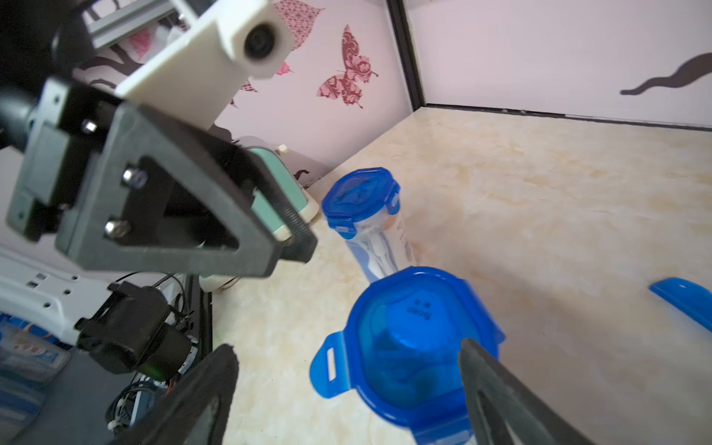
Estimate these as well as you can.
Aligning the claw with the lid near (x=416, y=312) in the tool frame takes 4 centimeters to the right and 3 centimeters down.
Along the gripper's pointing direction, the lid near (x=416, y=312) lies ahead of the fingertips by 5 centimeters.
